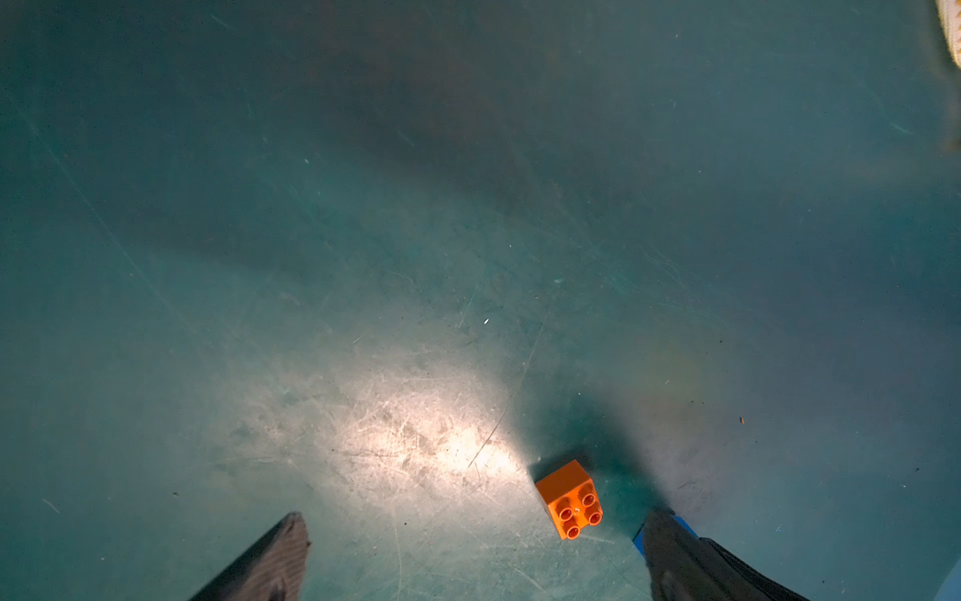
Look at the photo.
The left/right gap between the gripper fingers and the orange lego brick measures 5.7 cm to the right.
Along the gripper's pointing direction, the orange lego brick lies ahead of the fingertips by 7.6 cm.
